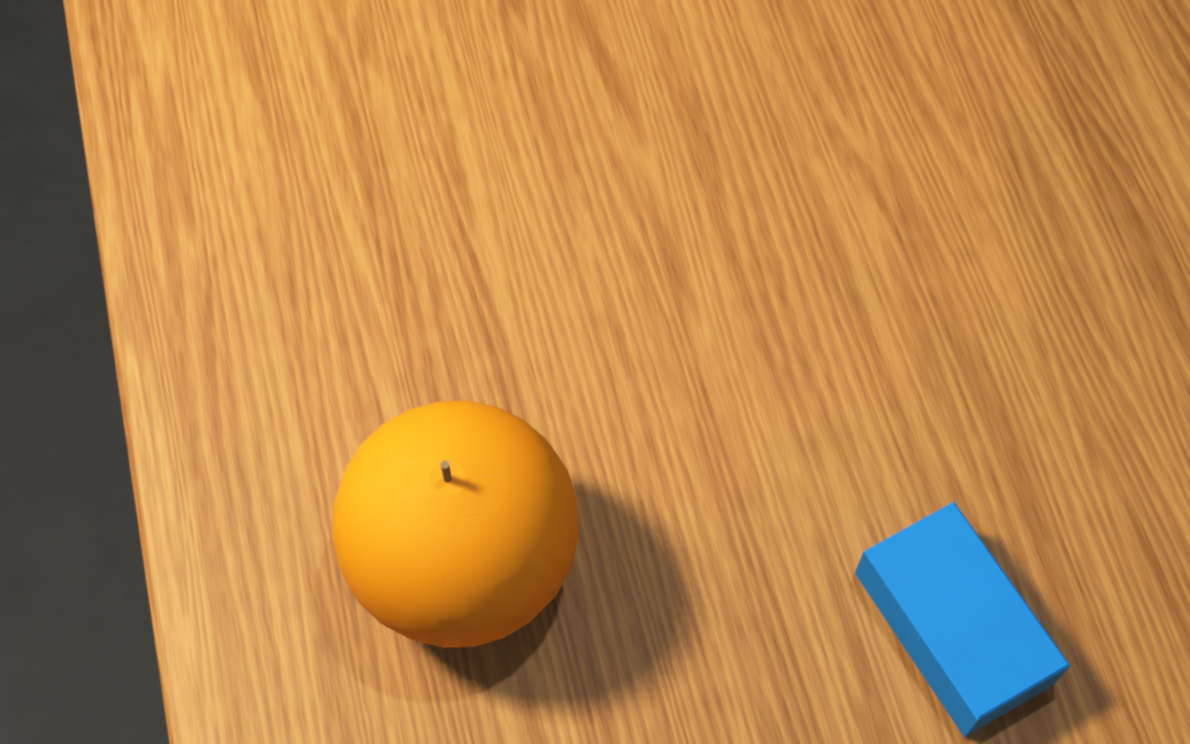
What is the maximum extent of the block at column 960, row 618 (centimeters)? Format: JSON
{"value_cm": 6.3}
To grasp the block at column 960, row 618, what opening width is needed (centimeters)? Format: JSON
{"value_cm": 3.8}
